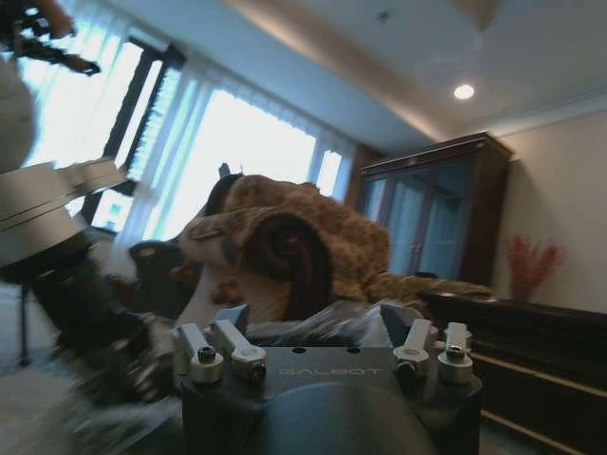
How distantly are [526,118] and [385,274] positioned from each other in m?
2.252

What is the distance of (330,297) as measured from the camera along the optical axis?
114.6 centimetres

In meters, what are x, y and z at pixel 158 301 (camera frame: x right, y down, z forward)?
(-0.974, 0.494, 2.564)

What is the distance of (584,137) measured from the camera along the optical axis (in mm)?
2720

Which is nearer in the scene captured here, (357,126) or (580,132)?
(580,132)

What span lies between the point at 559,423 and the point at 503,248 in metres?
2.734

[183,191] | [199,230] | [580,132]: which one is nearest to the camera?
[199,230]

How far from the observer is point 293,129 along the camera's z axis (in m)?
4.070

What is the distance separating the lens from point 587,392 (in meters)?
0.528

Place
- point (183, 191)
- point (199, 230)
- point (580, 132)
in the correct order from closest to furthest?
1. point (199, 230)
2. point (580, 132)
3. point (183, 191)

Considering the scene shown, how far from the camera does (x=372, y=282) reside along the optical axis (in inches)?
76.45

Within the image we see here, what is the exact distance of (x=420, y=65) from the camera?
10.131 feet

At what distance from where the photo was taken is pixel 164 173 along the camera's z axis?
3407 millimetres

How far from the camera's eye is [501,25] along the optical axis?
2.493 metres

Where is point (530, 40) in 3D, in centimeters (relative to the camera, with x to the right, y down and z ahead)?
(160.2, -132.3, 254.7)

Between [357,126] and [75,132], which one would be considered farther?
[357,126]

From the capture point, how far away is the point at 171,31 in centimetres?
326.8

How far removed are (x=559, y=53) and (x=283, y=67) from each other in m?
2.106

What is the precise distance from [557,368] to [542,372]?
0.024m

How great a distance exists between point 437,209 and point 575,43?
146.5 centimetres

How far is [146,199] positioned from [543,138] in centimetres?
340.5

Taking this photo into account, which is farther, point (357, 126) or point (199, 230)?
point (357, 126)

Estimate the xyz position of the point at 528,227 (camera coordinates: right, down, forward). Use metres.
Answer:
(1.777, -0.029, 2.858)
